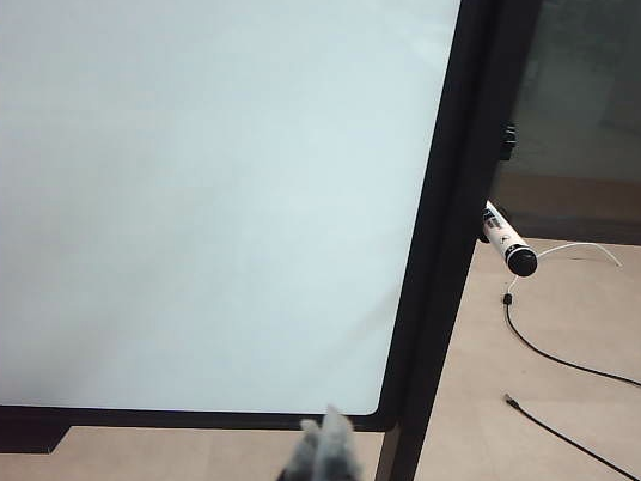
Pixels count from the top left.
<question>The whiteboard near [211, 117]: how far in front of the fingers, along the direction the hand points?</question>
<answer>I'd say 0.214 meters.</answer>
<question>sideways offset the whiteboard near [211, 117] vs gripper</question>
<answer>Should be 0.081 meters to the left.</answer>
